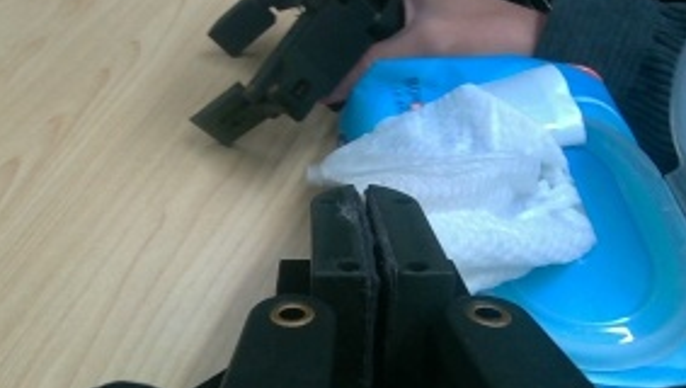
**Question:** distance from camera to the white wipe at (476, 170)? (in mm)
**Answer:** Approximately 168 mm.

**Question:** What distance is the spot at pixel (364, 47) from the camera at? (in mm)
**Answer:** Approximately 253 mm.

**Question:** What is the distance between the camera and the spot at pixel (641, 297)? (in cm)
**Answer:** Approximately 17 cm.

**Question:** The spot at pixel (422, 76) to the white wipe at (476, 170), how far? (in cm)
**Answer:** Approximately 8 cm.

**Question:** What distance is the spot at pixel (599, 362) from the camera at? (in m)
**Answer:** Approximately 0.15 m.

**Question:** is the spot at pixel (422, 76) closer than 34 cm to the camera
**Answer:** Yes.

